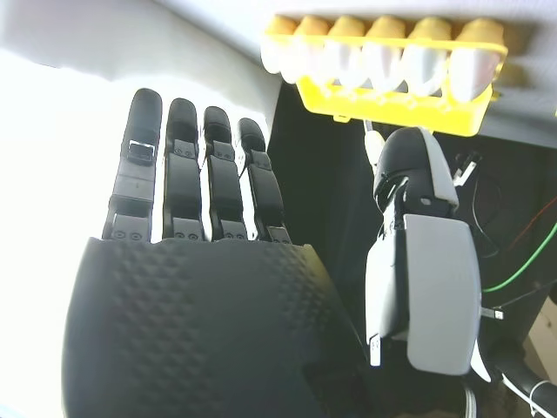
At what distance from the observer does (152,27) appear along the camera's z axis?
397 mm

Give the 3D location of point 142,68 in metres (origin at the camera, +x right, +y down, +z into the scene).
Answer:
(-0.207, -0.234, 0.404)

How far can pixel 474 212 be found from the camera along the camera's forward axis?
0.594 m

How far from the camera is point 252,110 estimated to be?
59.5cm

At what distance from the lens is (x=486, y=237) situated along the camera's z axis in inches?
23.16

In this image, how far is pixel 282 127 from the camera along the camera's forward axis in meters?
0.705

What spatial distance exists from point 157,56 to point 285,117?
13.79 inches

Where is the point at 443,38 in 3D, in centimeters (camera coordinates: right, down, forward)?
(14.8, -16.8, 23.9)

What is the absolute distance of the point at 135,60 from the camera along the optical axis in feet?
1.292

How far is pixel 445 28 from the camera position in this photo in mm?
241

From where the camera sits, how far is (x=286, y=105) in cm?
69.3

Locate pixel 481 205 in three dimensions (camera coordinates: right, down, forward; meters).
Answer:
(0.441, -0.042, 0.590)

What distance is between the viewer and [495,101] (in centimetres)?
39.2

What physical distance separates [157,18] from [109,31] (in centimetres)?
8.0
